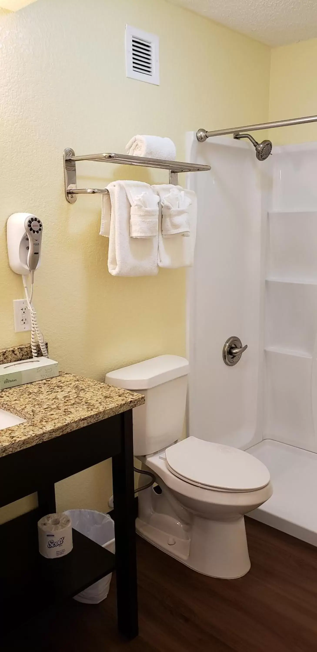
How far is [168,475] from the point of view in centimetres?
197

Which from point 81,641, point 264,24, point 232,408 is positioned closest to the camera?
point 81,641

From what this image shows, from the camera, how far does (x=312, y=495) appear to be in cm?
248

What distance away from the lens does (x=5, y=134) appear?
1657mm

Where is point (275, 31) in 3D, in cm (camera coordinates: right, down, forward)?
(57, -143, 252)

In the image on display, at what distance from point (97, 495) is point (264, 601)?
2.50ft

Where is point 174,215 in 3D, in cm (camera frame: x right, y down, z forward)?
(6, -43, 201)

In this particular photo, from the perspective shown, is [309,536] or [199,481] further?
[309,536]

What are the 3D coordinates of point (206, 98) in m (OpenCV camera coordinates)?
(0.22, -1.06, 2.41)

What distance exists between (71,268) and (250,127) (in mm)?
1050

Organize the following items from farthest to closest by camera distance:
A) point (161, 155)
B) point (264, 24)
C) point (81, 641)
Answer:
point (264, 24)
point (161, 155)
point (81, 641)

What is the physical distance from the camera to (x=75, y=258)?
1933 millimetres

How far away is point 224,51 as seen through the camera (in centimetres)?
248

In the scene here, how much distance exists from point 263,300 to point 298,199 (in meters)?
0.59

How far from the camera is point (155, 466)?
6.69 feet

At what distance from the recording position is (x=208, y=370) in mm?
2668

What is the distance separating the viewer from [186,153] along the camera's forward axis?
2.35 m

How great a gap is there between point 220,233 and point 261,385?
97 cm

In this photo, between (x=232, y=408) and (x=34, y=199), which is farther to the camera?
(x=232, y=408)

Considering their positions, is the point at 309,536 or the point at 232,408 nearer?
the point at 309,536

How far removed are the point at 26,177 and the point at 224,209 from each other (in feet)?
3.90

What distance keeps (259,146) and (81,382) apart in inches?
61.0

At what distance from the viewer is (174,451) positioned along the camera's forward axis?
204cm
